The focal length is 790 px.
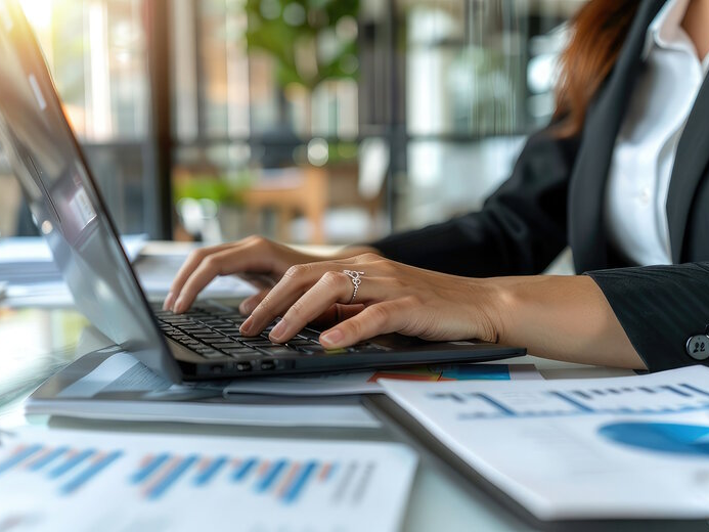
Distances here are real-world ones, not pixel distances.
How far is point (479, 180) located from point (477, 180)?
0.06 ft

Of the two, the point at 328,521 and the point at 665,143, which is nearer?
the point at 328,521

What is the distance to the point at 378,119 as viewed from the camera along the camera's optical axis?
5126 millimetres

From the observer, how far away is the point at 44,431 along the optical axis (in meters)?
0.45

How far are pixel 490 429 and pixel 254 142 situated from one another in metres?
4.12

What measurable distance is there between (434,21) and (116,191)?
243cm

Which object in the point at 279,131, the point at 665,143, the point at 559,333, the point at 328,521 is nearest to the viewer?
the point at 328,521

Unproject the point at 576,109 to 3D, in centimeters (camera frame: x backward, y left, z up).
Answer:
(-128, -36, 25)

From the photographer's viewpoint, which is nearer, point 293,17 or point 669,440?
point 669,440

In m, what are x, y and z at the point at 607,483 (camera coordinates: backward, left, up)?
(-0.33, -0.11, -0.09)

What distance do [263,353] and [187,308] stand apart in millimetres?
319

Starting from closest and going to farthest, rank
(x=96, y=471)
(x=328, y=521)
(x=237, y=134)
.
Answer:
(x=328, y=521) < (x=96, y=471) < (x=237, y=134)

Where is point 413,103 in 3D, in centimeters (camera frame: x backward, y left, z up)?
(-562, -42, 116)

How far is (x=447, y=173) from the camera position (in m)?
5.22

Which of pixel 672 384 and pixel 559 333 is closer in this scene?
pixel 672 384

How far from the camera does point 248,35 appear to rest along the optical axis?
4.89 m

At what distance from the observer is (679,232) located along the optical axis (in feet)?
3.20

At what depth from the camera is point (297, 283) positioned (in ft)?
2.16

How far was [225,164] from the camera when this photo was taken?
5.60 meters

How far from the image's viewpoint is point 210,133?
4524mm

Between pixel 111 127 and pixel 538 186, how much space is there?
390 cm

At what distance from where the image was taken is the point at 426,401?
0.45 metres

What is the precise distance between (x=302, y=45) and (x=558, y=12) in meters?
1.64
